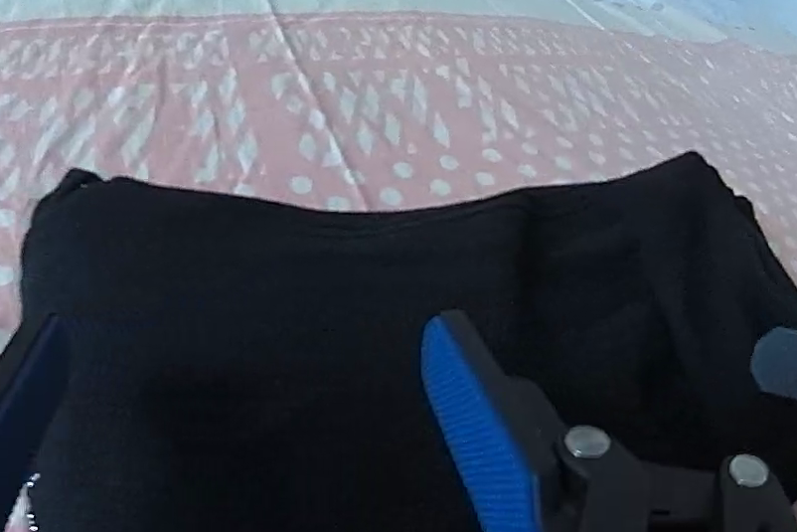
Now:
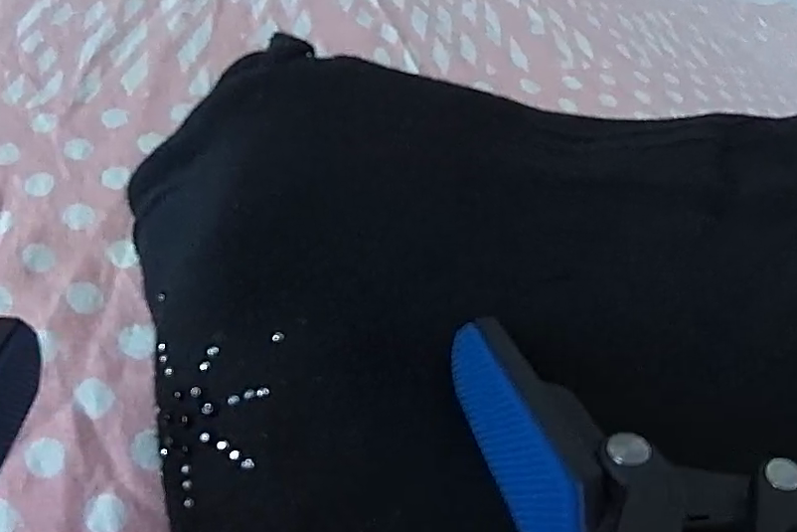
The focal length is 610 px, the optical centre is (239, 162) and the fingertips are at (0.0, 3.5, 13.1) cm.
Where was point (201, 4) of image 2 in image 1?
[145, 96]
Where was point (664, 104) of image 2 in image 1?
[585, 168]
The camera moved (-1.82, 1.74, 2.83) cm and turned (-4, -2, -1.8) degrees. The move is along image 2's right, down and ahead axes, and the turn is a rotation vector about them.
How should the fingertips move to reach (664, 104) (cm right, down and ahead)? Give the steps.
In image 1: (585, 168)
Lens distortion: too large to triangulate
Estimated depth ≈ 24.3 cm
Right of the camera ≈ 20.6 cm
Down from the camera ≈ -2.8 cm
Offset = (right, down, depth) - fingertips = (20.6, -2.8, 24.3) - (0.0, 3.5, 13.1) = (20.6, -6.3, 11.2) cm
Between the fingers? no
